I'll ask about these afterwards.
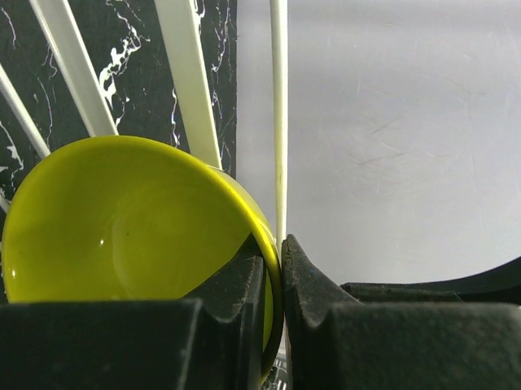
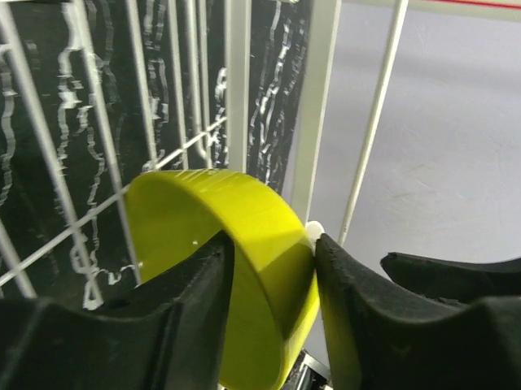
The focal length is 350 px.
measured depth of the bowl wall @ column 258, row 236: 12.7cm
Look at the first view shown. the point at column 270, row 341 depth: 11.4cm
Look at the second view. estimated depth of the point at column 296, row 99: 52.5cm
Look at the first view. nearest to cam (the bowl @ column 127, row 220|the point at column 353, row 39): The bowl @ column 127, row 220
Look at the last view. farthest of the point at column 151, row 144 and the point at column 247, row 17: The point at column 151, row 144
